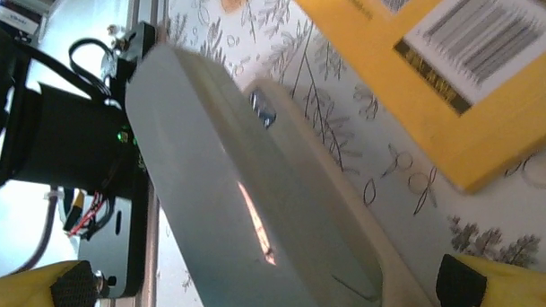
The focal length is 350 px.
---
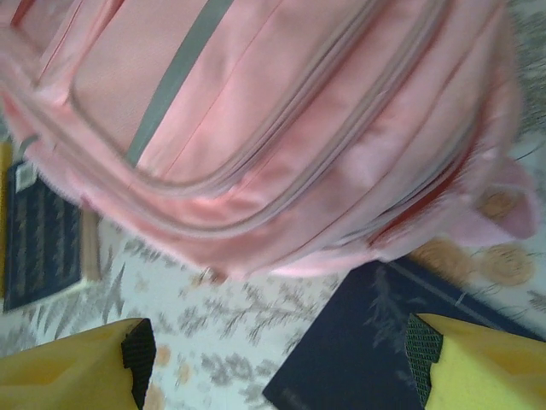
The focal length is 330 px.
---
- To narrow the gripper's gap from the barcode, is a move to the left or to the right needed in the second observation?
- left
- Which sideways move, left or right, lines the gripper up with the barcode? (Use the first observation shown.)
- right
